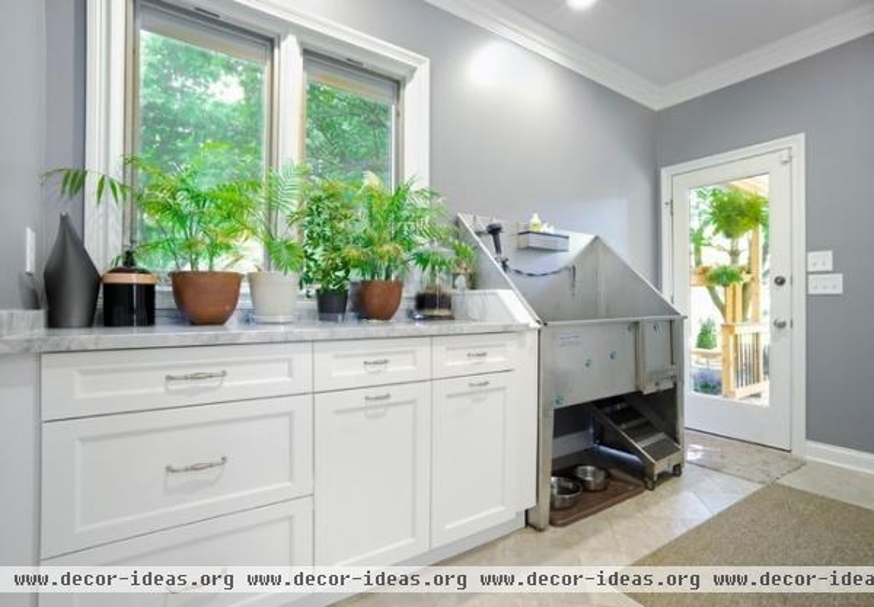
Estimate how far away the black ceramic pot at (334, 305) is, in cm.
174.8
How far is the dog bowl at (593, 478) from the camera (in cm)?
229.1
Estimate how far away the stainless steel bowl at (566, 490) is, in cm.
210.0
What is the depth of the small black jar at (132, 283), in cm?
138.6
